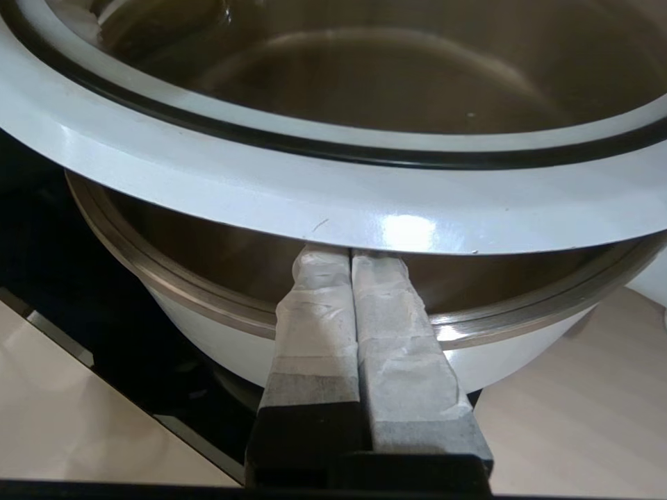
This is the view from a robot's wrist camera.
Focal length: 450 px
Operator: I'd like to know the distance between the point at column 187, row 446 and the point at column 222, row 400. Use inches. Digits only.
Robot: 1.2
Operator: I'd like to know the distance between the point at column 508, row 428 and the point at column 643, row 319. Use inches. Digits only.
Robot: 4.7
Operator: I'd like to know the distance between the point at column 526, row 339 and the point at column 318, row 228. Use inches. Digits only.
Robot: 4.5
Operator: depth of the point at column 187, row 446
Use inches. Digits only.
Robot: 9.7
Operator: In terms of distance to the camera, which is greater: the point at column 643, row 319 or the point at column 318, row 228?
Robot: point at column 643, row 319
